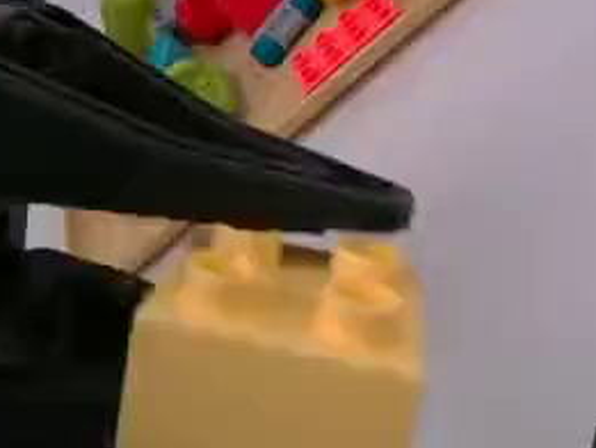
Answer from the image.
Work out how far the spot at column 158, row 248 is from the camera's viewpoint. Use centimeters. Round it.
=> around 48 centimeters
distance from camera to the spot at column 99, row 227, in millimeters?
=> around 534 millimeters
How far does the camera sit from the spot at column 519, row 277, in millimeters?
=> around 326 millimeters
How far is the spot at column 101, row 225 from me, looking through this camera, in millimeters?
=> around 534 millimeters
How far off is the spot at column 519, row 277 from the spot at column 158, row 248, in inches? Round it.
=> around 9 inches
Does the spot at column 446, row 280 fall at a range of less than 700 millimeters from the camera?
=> yes
